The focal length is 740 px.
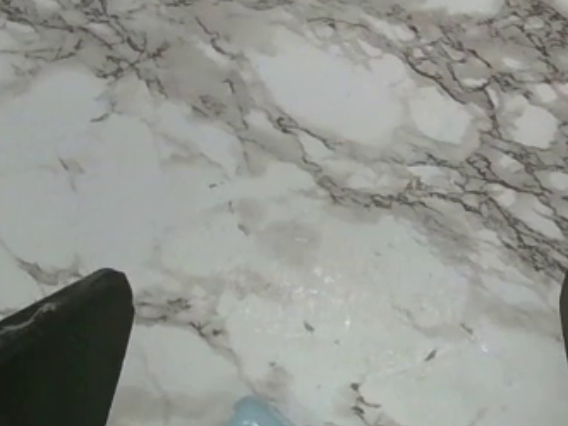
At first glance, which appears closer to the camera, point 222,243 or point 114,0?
point 222,243

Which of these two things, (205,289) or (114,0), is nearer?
(205,289)

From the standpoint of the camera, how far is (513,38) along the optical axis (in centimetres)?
35.1

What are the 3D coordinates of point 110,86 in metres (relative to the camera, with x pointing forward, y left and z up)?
(0.376, 0.083, 0.062)

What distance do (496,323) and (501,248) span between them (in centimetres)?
3.4

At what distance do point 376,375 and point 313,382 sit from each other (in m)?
0.028

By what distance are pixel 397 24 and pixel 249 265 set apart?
138 mm

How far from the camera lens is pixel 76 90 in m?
0.379

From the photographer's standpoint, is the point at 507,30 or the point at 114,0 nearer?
the point at 507,30

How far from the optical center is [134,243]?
1.163 ft

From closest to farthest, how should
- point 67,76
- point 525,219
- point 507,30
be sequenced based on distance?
point 525,219 → point 507,30 → point 67,76

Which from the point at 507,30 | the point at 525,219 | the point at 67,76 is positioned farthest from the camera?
the point at 67,76

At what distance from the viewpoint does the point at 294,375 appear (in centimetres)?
32.9

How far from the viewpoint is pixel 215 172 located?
0.357m

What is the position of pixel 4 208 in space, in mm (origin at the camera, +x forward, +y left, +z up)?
(369, 129, 2)

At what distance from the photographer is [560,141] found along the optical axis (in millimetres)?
335

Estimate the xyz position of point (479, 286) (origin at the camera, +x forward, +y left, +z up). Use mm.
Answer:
(325, -88, -33)

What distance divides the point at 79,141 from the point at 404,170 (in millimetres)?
156

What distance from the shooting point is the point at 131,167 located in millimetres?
364

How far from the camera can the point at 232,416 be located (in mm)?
303

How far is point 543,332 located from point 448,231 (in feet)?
0.201

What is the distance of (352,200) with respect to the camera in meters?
0.344

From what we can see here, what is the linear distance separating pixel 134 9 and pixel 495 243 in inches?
8.42
